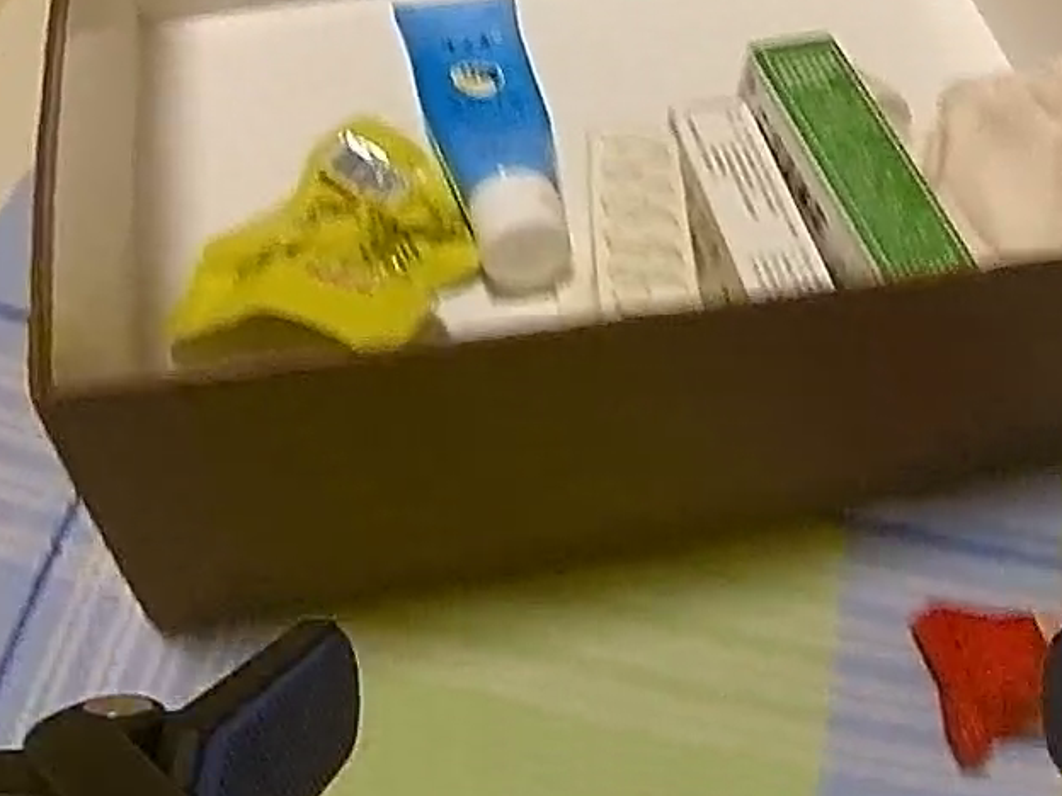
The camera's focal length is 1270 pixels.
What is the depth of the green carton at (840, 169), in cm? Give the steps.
Real size ≈ 3.8 cm
Edges: (793, 197), (899, 135)
Apparent size = √((899 - 793)² + (197 - 135)²) = 123 px
Distance = focal length · real size / apparent size = 1270 · 3.8 / 123 = 39.2 cm
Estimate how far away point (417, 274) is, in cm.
38.4
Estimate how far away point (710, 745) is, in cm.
32.5
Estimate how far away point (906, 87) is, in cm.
48.6
